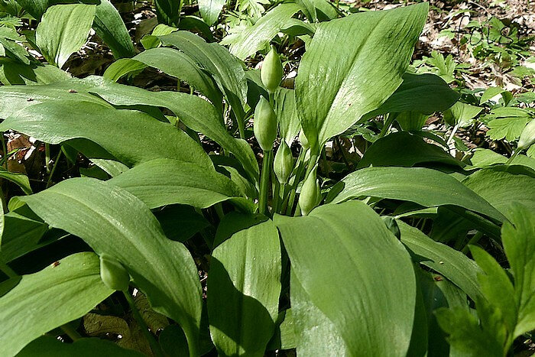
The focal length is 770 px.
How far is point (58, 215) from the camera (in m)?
0.33
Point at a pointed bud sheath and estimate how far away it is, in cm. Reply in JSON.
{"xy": [264, 124], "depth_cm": 38.3}
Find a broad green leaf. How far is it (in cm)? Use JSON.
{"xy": [412, 188], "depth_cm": 37.6}
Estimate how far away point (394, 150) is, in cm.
45.2
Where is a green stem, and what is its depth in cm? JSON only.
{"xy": [264, 182], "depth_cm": 40.0}
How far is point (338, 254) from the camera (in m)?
0.32
